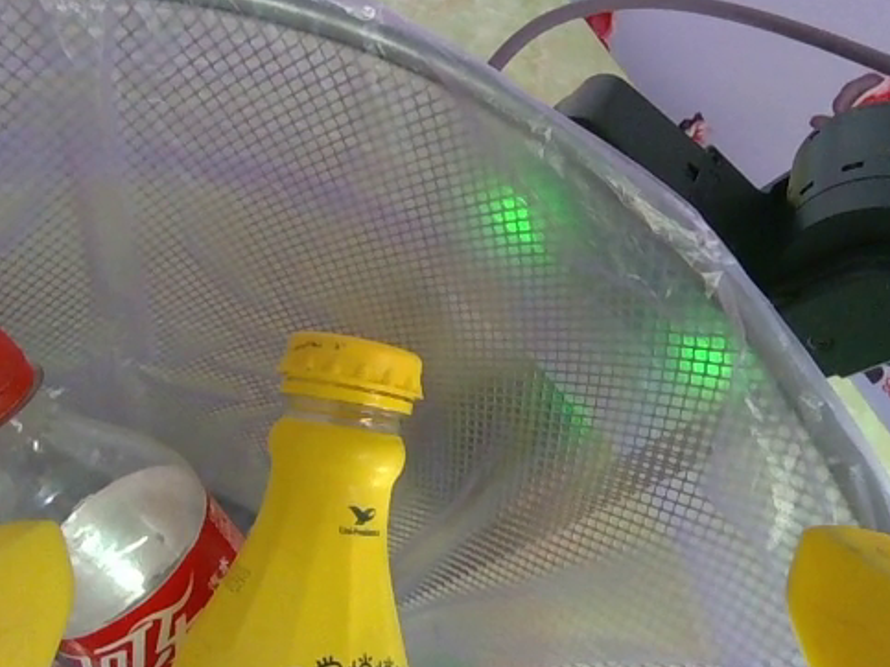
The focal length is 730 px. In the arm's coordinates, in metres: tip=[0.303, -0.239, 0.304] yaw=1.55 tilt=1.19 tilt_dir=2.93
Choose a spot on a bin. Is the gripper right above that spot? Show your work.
Bin: at (715, 457)
Where the gripper would land: (230, 654)
Offset right in the picture: about 0.085 m
Offset up in the picture: about 0.035 m
Picture right, in the arm's axes = (cos(yaw), sin(yaw)) = (cos(1.55), sin(1.55)) = (0.021, 1.000)
Picture up, in the arm's axes = (-sin(yaw), cos(yaw)) = (-1.000, 0.021)
Move = offset right * picture right + offset up * picture up = 0.085 * (0.021, 1.000) + 0.035 * (-1.000, 0.021) = (-0.033, 0.086) m
New position = tip + move = (0.303, -0.239) + (-0.033, 0.086) = (0.270, -0.153) m
Distance to move = sqrt((-0.033)^2 + 0.086^2) = 0.092 m
Lined up (within 0.02 m)? 0.092 >= 0.02, so no
